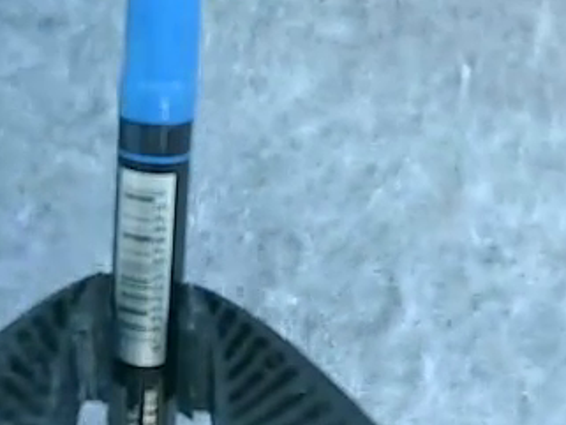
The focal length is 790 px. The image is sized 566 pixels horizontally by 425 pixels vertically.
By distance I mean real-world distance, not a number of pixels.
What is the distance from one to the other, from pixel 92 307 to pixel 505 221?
0.120 m

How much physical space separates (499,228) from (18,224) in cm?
11.9

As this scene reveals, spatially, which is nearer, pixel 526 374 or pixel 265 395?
pixel 265 395

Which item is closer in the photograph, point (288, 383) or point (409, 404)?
point (288, 383)

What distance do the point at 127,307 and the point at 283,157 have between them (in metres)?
0.086

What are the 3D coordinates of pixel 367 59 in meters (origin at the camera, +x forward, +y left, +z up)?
(0.196, -0.021, 0.038)

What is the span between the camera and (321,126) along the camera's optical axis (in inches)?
7.74

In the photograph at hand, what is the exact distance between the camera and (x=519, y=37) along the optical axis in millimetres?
199

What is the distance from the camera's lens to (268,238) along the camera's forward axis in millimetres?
199

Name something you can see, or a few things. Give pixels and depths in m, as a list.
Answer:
- blue-capped pen (152, 173): 0.114 m

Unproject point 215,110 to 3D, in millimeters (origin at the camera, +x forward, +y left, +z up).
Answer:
(193, 16, 25)

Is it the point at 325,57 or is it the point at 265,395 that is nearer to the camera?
the point at 265,395

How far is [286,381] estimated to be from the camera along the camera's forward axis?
107 mm

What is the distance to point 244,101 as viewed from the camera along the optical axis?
0.194 m

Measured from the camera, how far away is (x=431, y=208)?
20.2 cm

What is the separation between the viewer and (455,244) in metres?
0.204

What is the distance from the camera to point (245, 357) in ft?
0.369
